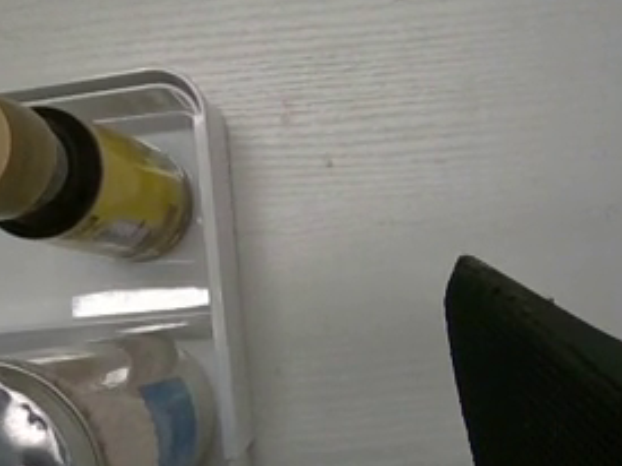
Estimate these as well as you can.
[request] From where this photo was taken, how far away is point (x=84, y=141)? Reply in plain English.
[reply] 23.4 cm, roughly.
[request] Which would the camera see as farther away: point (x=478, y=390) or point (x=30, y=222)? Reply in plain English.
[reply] Point (x=30, y=222) sits farther back.
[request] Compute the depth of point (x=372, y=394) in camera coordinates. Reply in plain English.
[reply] Point (x=372, y=394) sits about 33.1 cm away.
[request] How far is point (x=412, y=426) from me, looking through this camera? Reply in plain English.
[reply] Roughly 32.9 cm.
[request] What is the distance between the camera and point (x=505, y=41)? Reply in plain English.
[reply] 33.5 cm from the camera.
